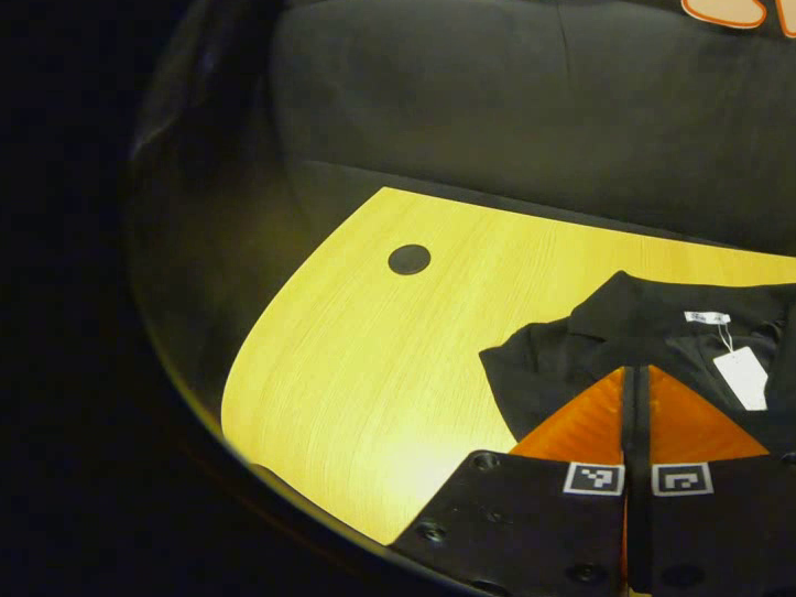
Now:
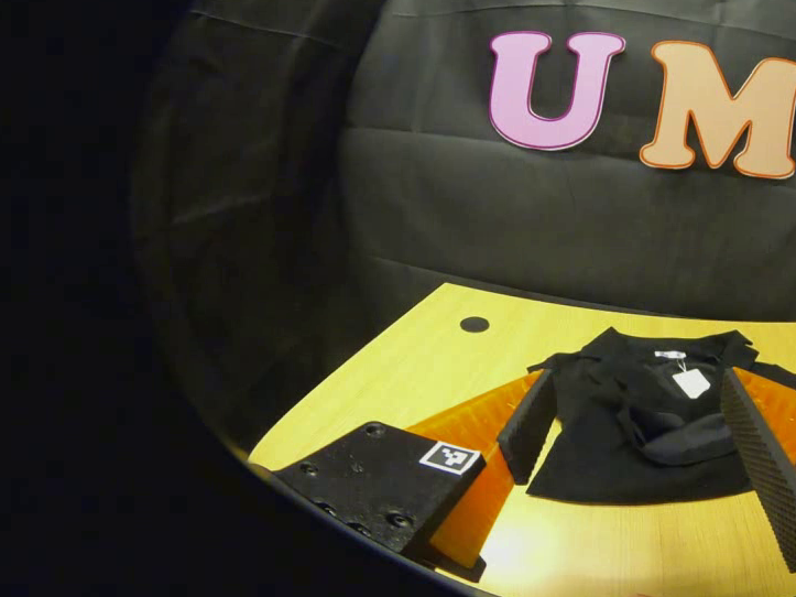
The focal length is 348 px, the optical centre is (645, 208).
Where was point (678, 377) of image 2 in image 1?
[723, 362]
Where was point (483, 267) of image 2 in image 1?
[433, 161]
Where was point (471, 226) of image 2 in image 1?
[422, 107]
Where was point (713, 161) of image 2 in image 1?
[791, 27]
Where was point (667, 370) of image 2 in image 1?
[705, 349]
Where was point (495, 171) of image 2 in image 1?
[457, 28]
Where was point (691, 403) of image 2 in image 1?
[742, 414]
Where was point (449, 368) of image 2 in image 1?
[366, 345]
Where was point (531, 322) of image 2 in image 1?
[493, 251]
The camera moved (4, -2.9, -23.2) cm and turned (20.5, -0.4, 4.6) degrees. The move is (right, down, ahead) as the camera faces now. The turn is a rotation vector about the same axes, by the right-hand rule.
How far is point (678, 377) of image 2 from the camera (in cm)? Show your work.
Same point in image 1: (723, 362)
Lens distortion: too large to triangulate
Depth ≈ 44.5 cm
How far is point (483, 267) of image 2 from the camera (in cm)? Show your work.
Same point in image 1: (433, 161)
Lens distortion: too large to triangulate
Depth ≈ 70.2 cm
